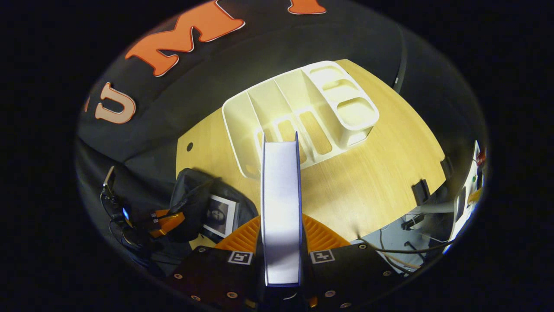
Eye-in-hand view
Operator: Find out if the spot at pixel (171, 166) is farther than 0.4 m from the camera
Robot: Yes.
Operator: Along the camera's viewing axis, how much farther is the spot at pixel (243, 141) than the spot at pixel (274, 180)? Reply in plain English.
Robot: About 0.265 m further away.
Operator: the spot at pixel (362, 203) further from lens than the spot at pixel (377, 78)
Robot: No.
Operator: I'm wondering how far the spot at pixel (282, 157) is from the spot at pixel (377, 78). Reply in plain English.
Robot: Approximately 0.637 m.
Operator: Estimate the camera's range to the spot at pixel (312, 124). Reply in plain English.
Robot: The depth is 0.429 m.
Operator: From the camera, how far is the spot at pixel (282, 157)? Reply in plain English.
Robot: Roughly 0.133 m from the viewpoint.
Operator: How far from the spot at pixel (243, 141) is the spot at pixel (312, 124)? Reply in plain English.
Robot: Around 0.225 m, point to point.
